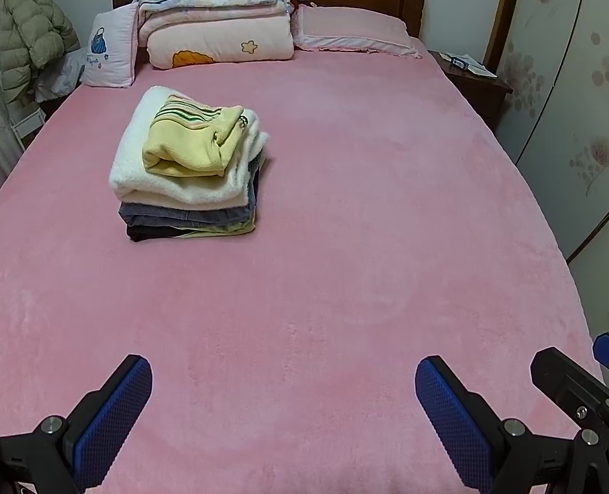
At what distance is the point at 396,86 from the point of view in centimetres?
100.7

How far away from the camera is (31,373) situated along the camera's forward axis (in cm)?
35.8

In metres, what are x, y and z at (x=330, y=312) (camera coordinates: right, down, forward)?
(0.041, 0.102, 0.480)

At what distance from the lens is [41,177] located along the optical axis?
0.665 meters

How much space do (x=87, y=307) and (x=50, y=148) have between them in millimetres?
698

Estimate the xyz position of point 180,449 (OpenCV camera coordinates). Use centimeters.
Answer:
(-16.2, 26.9, 33.2)

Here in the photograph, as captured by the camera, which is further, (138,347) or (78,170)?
(78,170)

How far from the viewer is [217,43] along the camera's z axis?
989 mm

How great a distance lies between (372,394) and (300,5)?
1.665m

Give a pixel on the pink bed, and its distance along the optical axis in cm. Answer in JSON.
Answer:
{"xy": [333, 281], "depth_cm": 51.9}

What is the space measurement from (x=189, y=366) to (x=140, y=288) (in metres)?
0.173

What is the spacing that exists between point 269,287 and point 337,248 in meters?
0.143

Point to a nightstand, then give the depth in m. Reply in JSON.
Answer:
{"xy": [472, 76], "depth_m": 1.298}

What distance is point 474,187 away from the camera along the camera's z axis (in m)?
0.698

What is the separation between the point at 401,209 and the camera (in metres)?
0.633

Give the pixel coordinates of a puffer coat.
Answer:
[31, 35]

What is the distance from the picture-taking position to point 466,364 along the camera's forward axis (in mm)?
432

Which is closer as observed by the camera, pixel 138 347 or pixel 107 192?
pixel 138 347

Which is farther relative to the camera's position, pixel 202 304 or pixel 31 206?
pixel 31 206

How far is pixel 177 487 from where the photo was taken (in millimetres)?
297
